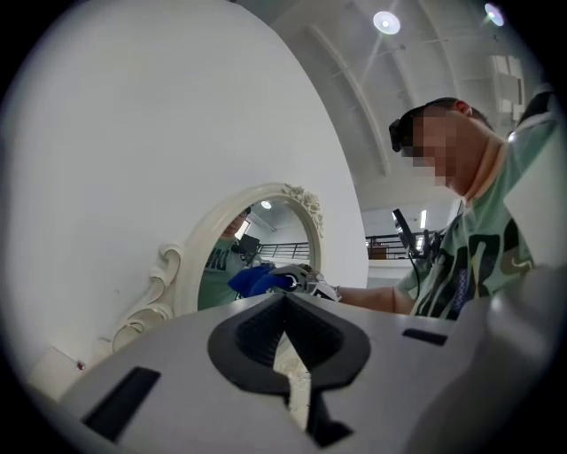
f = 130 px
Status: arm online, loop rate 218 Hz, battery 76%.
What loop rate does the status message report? The reported loop rate is 218 Hz.
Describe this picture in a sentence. A person in a green patterned shirt, with a blurred face, reaches toward an ornate white-framed mirror beside a white wall, with a black gripper in the foreground.
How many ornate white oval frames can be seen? Just one
Compare the depth of pixel [209, 179] and pixel [233, 164]; which is closer to the camera? Answer in a sentence. Of pixel [209, 179] and pixel [233, 164], the shallower in depth is pixel [209, 179].
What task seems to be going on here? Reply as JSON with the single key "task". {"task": "wiping or handling the mirror with something blue"}
